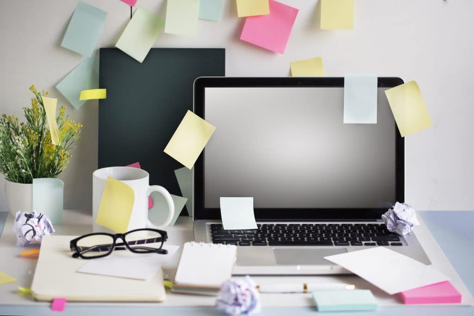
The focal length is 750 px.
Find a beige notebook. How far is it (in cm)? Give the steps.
Pixel: (84, 284)
Endpoints: (36, 266), (164, 298)
Apparent size = √((164 - 36)² + (298 - 266)²) = 132 px
True size ≈ 16.1 cm
Depth = focal length × true size / apparent size = 750 × 16.1 / 132 = 91.5 cm
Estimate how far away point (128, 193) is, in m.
1.059
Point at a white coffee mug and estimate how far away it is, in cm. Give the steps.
Pixel: (140, 196)
Endpoints: (93, 179), (172, 215)
Apparent size = √((172 - 93)² + (215 - 179)²) = 87 px
True size ≈ 12.6 cm
Depth = focal length × true size / apparent size = 750 × 12.6 / 87 = 108.6 cm
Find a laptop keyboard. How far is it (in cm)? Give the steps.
Pixel: (307, 234)
Endpoints: (212, 234), (398, 236)
Apparent size = √((398 - 212)² + (236 - 234)²) = 186 px
True size ≈ 26.7 cm
Depth = focal length × true size / apparent size = 750 × 26.7 / 186 = 107.7 cm
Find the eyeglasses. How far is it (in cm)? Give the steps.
Pixel: (110, 243)
Endpoints: (70, 247), (166, 238)
Apparent size = √((166 - 70)² + (247 - 238)²) = 96 px
True size ≈ 13.1 cm
Depth = focal length × true size / apparent size = 750 × 13.1 / 96 = 102.3 cm
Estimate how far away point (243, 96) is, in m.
1.141
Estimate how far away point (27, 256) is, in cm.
102.3
